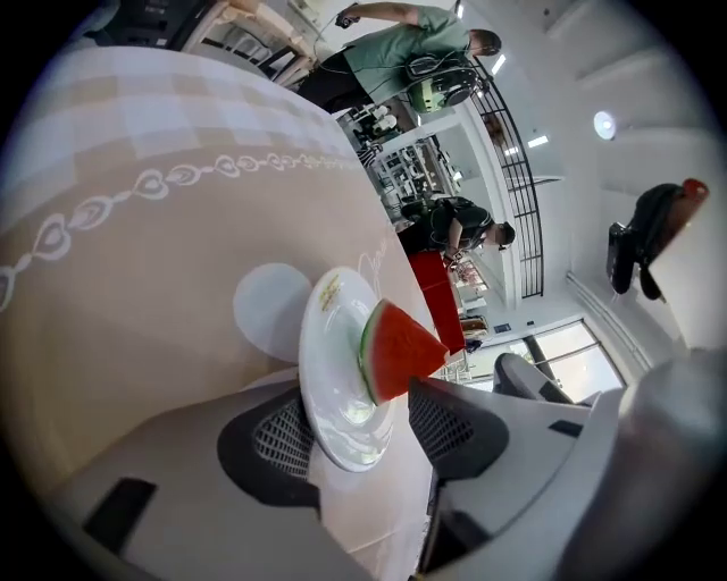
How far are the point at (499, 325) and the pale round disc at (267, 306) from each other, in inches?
206.7in
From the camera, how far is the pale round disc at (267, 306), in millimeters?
87mm
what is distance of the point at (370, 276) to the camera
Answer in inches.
8.5in
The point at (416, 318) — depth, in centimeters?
35.9cm
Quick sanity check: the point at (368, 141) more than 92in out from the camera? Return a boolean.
true
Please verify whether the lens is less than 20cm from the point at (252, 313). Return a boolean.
true
